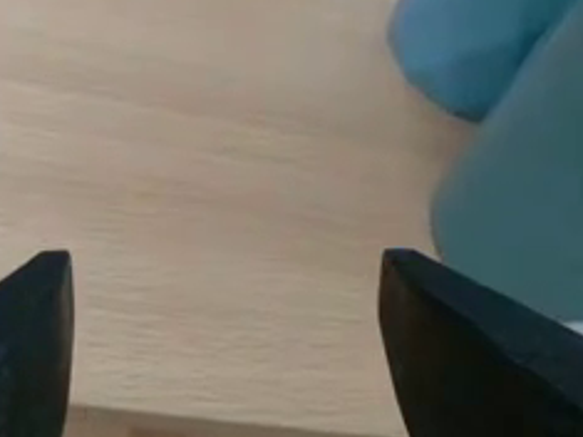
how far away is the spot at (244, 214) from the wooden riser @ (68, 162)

2.3 inches

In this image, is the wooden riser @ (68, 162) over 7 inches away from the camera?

Yes

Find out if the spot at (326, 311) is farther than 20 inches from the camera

No

